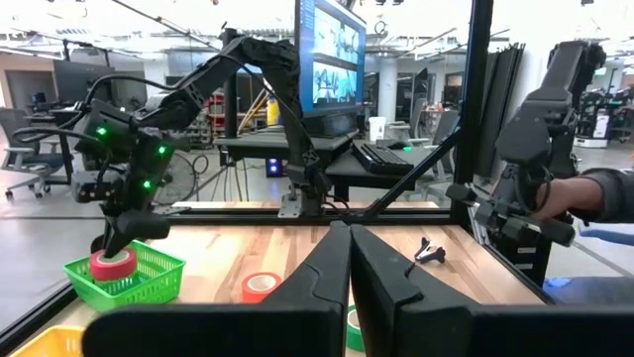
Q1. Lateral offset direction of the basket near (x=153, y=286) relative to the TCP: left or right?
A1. Left, judging by the image.

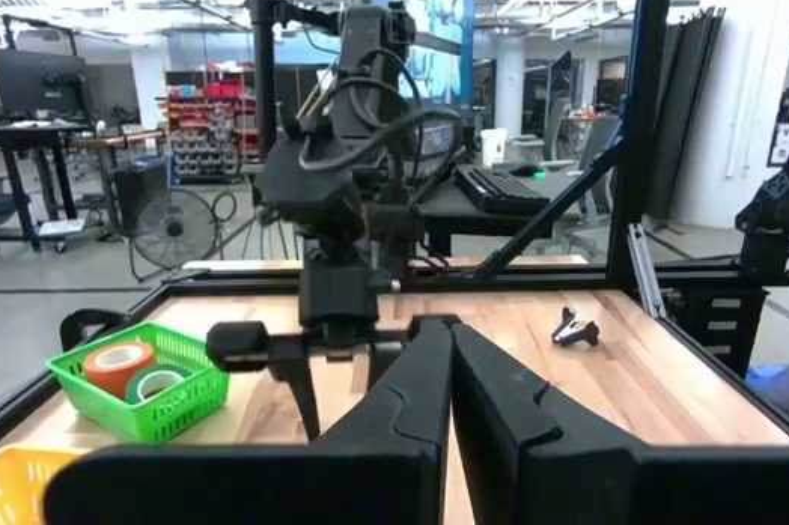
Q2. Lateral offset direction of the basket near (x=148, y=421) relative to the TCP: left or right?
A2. Left, judging by the image.

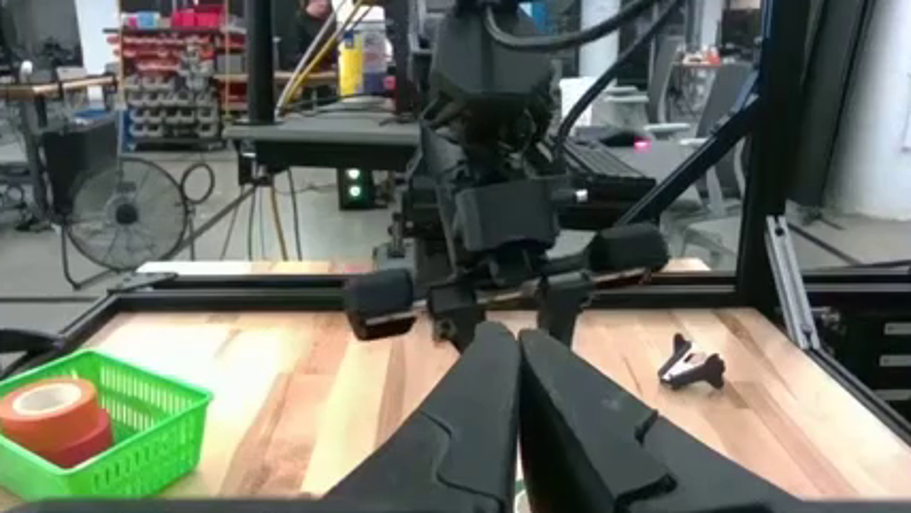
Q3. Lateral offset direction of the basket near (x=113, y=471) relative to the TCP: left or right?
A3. Left, judging by the image.

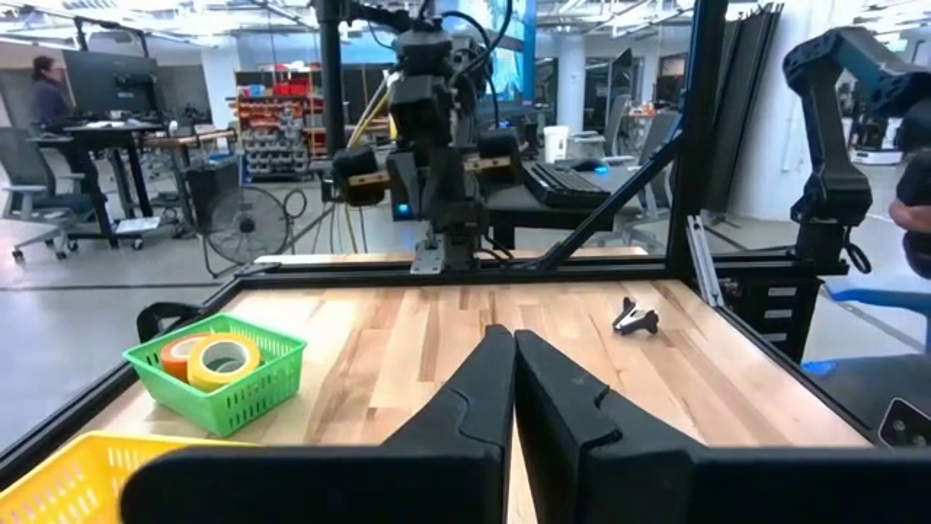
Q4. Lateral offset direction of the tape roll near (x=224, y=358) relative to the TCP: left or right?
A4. Left, judging by the image.

